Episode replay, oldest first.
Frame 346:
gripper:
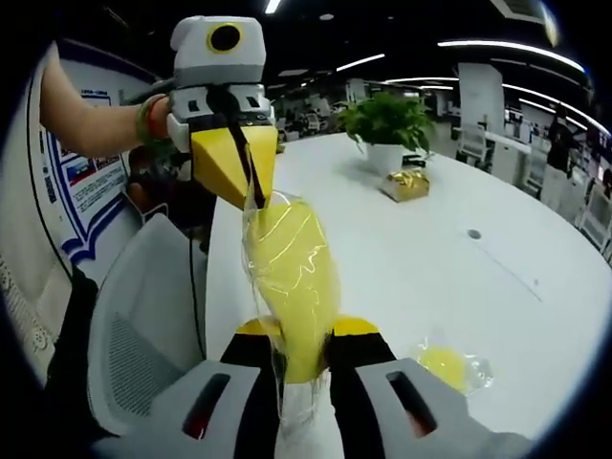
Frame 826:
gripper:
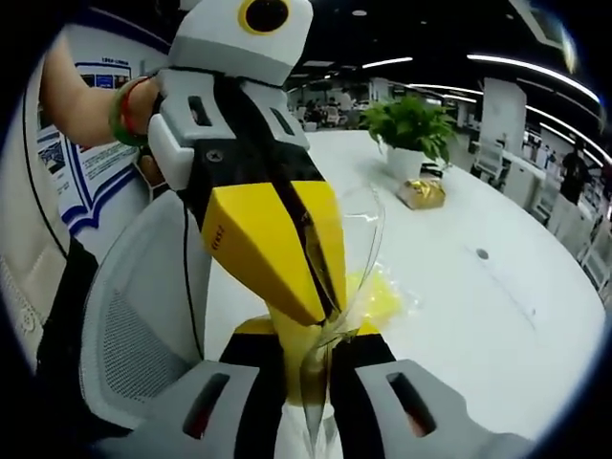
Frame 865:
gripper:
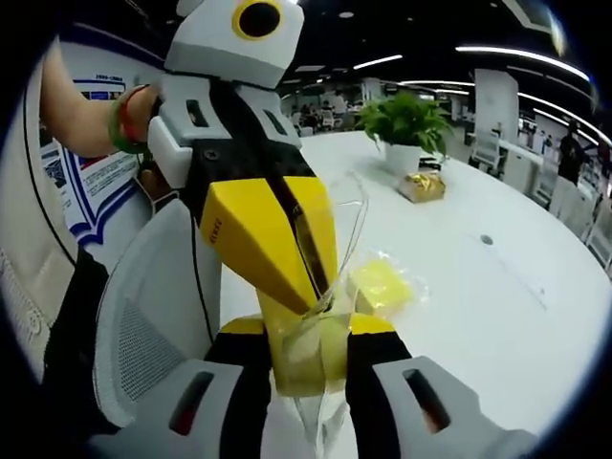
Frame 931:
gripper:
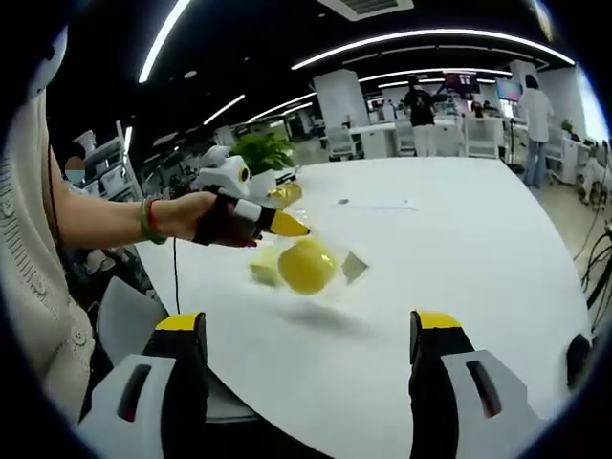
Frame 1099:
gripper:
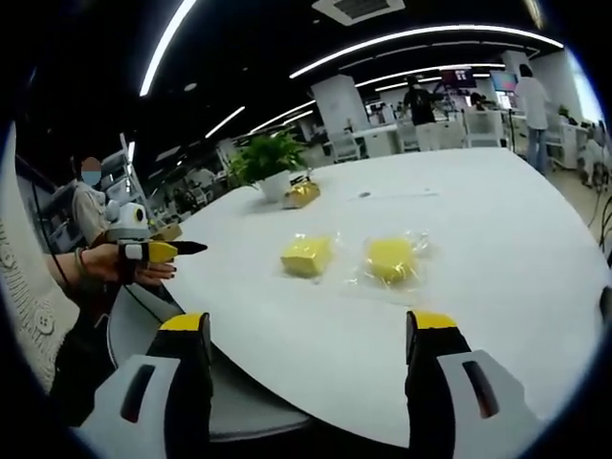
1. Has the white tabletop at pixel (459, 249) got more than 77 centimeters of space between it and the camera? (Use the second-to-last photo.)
no
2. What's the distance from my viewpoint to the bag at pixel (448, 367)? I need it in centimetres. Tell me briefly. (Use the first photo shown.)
Somewhere near 14.2 centimeters.
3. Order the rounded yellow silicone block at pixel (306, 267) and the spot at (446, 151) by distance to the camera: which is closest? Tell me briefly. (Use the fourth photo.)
I'd say the rounded yellow silicone block at pixel (306, 267).
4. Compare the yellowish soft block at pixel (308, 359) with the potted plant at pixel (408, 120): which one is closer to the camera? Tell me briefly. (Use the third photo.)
Closer: the yellowish soft block
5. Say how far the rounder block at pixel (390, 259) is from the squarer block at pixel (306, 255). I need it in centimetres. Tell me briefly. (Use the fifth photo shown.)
Roughly 15.7 centimeters in a straight line.
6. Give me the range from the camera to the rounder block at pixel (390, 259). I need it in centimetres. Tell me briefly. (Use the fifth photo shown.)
Close to 29.6 centimeters.
